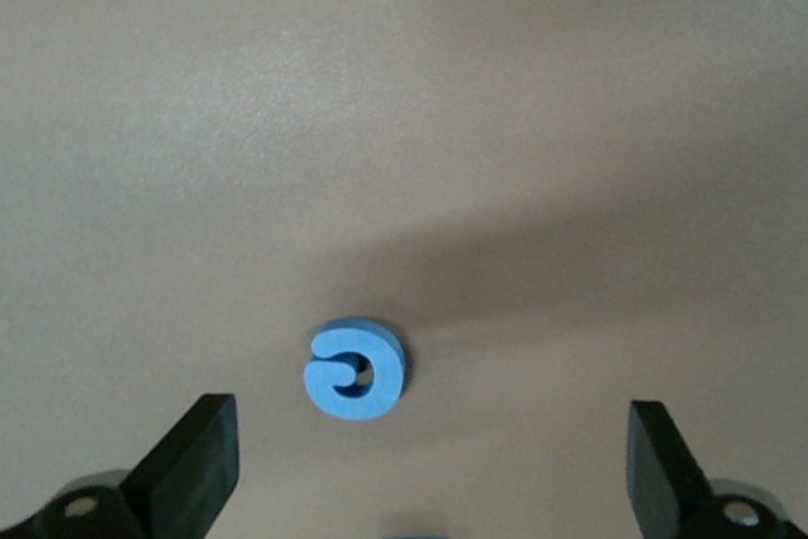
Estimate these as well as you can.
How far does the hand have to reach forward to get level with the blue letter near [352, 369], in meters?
0.047 meters ahead.
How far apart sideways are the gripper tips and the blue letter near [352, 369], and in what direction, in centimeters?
About 2.9 centimeters left.
